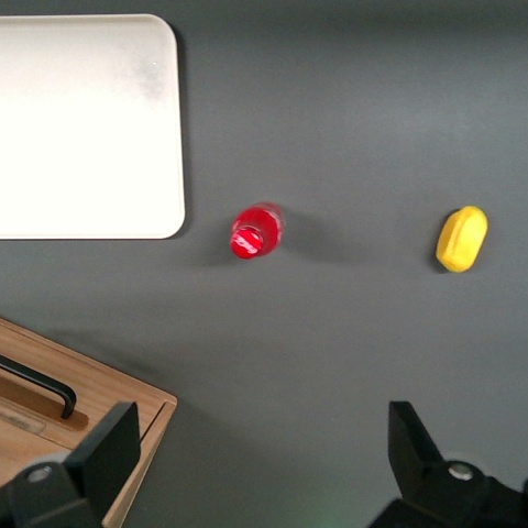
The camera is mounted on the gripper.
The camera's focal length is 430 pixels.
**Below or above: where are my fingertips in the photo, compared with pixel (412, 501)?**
Above.

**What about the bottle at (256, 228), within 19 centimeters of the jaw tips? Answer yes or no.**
No.

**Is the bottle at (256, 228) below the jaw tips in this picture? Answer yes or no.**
No.

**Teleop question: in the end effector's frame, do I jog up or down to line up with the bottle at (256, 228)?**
Up.

